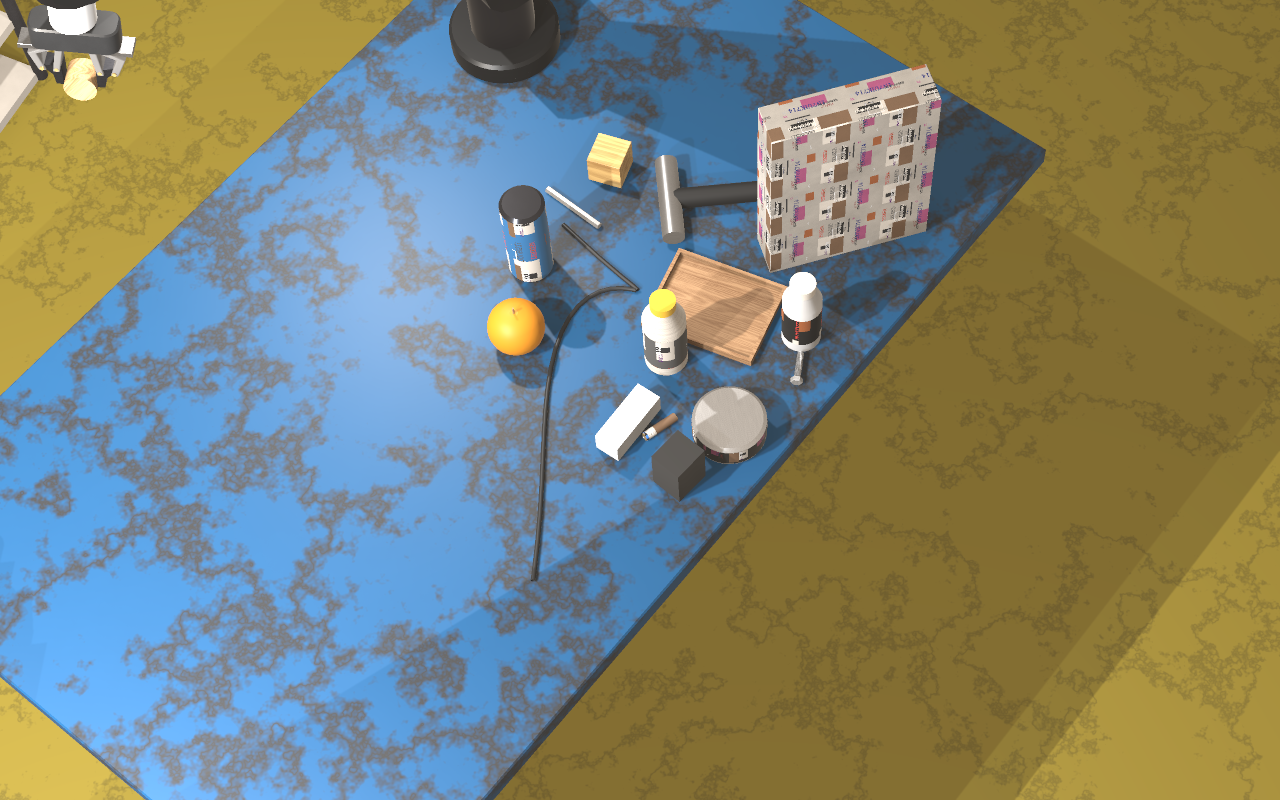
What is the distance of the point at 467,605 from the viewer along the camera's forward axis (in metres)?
2.531

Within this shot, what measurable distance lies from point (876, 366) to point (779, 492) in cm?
26.5

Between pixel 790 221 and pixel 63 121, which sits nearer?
pixel 790 221

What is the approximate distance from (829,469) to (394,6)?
1.148 m

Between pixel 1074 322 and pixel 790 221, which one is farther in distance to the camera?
pixel 1074 322

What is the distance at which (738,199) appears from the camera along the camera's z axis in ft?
9.017

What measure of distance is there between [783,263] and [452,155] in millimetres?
435

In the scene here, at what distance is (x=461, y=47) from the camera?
2851mm

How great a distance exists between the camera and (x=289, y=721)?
2.475m

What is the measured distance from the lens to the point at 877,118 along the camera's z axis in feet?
8.199

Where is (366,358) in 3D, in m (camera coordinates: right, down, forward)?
(-0.318, -0.048, 2.686)

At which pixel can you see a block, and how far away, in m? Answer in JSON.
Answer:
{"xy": [628, 422], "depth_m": 2.599}

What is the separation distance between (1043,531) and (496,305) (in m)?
1.129

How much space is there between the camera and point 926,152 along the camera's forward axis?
101.80 inches

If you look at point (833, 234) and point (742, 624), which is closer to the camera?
point (833, 234)

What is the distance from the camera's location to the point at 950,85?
382.3cm

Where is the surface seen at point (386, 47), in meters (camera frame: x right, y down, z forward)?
(-0.319, -0.443, 2.900)

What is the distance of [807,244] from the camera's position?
2684 mm
